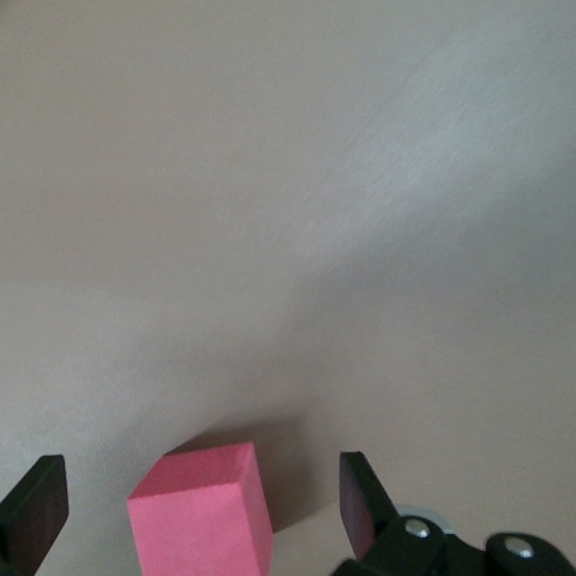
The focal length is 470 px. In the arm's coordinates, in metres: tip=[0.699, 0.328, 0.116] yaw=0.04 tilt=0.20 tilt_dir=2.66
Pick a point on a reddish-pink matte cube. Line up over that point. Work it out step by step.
Reddish-pink matte cube: pixel (199, 516)
Where the gripper would land: (251, 384)
Error right in the picture ≈ -0.018 m
Error up in the picture ≈ -0.053 m
Picture right, in the arm's axes = (cos(yaw), sin(yaw)) = (cos(0.04), sin(0.04)) = (0.999, 0.040)
Picture up, in the arm's axes = (-sin(yaw), cos(yaw)) = (-0.040, 0.999)
Move = error right · picture right + error up · picture up = -0.018 · (0.999, 0.040) + (-0.053) · (-0.040, 0.999) = (-0.016, -0.054) m
New position = tip + move = (0.699, 0.328) + (-0.016, -0.054) = (0.683, 0.274) m
Length of the move = √((-0.016)² + (-0.054)²) = 0.056 m
Lined up to begin with (within 0.02 m)? 0.056 ≥ 0.02, so no
